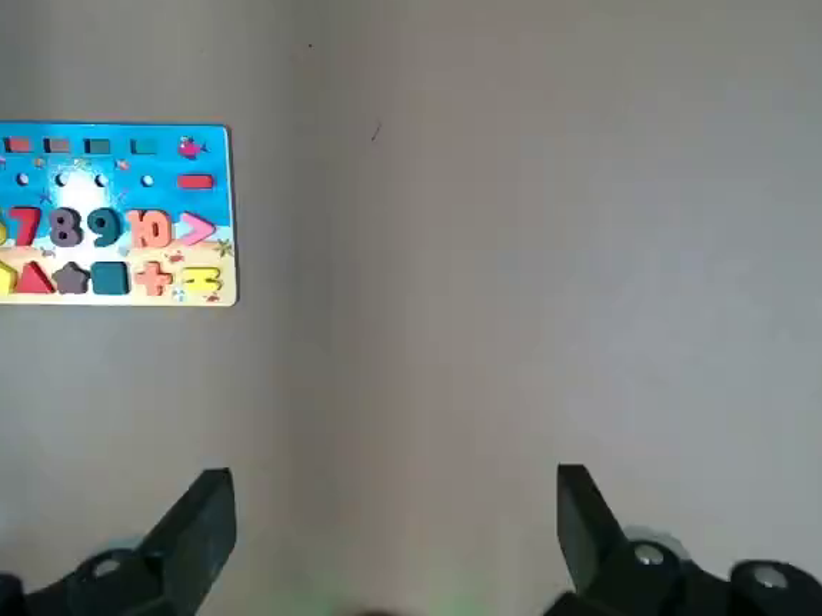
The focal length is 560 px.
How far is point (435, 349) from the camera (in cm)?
57.2
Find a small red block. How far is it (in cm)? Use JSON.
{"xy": [186, 180], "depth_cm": 53.5}
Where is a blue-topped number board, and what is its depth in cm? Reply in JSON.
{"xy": [93, 212], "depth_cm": 53.9}
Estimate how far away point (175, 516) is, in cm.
11.2
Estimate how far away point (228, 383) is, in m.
0.579
